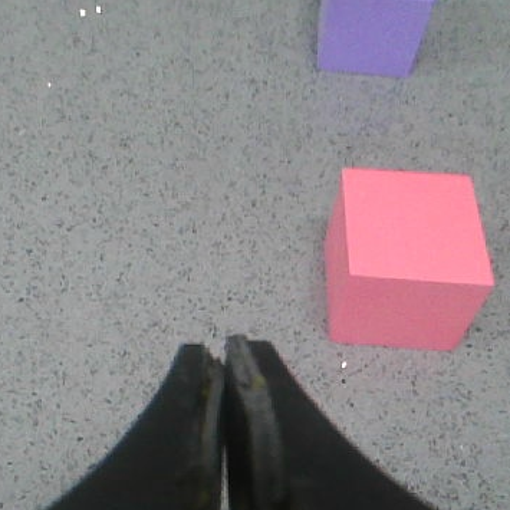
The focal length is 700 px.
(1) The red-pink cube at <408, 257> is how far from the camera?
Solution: roughly 29.8 centimeters
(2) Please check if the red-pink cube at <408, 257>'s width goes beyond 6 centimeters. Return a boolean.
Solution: true
